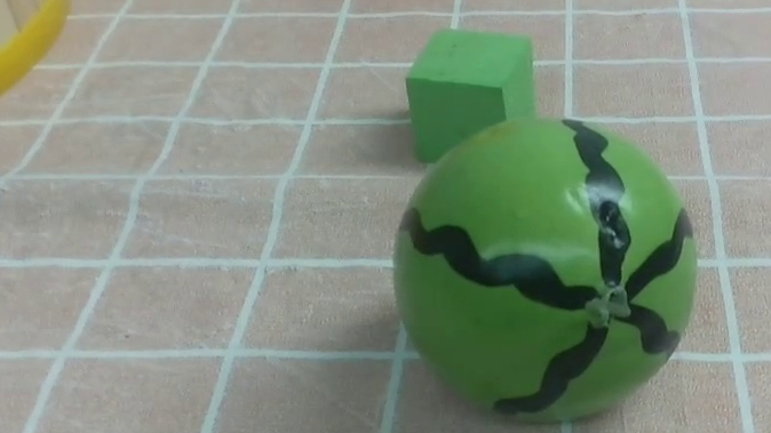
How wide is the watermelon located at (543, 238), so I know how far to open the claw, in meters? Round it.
0.07 meters

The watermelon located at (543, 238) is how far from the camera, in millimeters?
227 millimeters

